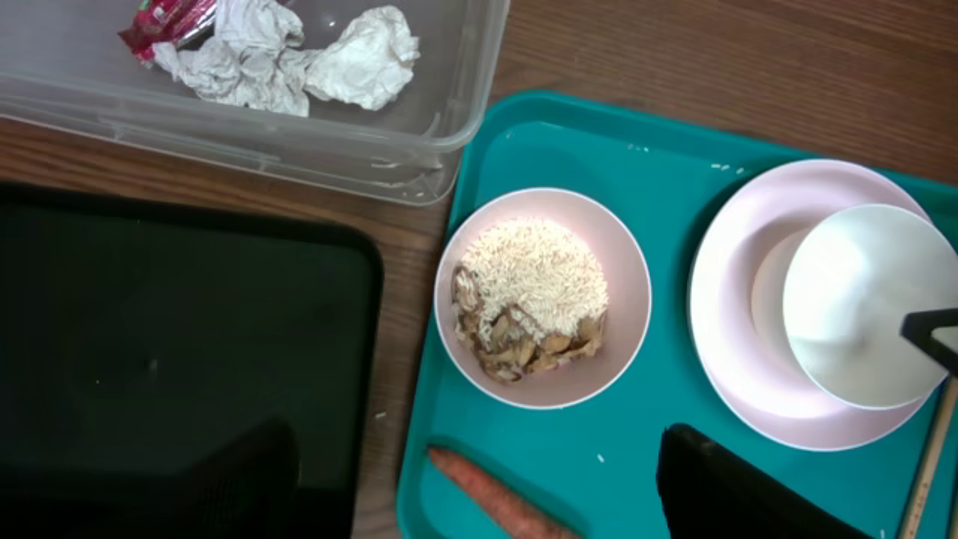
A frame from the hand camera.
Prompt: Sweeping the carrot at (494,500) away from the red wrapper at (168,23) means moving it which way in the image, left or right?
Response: right

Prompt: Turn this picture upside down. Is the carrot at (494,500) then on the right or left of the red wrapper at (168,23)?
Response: left

